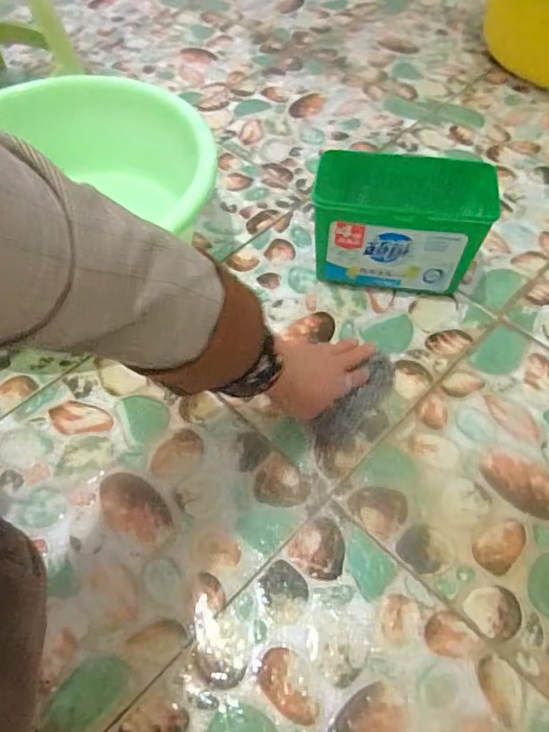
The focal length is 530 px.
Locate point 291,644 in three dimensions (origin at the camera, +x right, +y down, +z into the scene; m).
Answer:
(0.013, 0.229, 0.452)

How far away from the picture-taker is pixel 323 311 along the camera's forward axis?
63.3cm

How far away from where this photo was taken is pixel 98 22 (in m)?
1.025

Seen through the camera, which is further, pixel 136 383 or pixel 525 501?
pixel 136 383

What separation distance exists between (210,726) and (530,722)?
9.55 inches

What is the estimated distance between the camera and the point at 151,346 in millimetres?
300

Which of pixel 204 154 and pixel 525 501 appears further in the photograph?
pixel 204 154

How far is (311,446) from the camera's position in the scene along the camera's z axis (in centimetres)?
54.2

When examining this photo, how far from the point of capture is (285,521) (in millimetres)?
503

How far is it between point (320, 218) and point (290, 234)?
0.134m

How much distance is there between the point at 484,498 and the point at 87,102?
0.679m

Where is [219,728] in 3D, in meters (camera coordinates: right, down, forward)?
(-0.043, 0.276, 0.420)

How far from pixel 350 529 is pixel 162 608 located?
0.178 metres

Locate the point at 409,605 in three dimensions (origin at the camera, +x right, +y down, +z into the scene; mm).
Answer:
(114, 201, 467)

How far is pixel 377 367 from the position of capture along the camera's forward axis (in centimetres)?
58.2

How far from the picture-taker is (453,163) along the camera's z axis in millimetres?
574

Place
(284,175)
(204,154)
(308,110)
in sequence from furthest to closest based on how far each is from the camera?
(308,110)
(284,175)
(204,154)

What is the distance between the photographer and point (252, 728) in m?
0.421

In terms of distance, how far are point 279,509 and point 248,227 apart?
14.98 inches

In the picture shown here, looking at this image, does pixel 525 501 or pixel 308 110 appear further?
pixel 308 110

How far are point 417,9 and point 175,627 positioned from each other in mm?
1161

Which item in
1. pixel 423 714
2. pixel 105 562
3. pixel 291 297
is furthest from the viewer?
pixel 291 297

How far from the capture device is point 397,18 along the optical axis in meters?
1.028
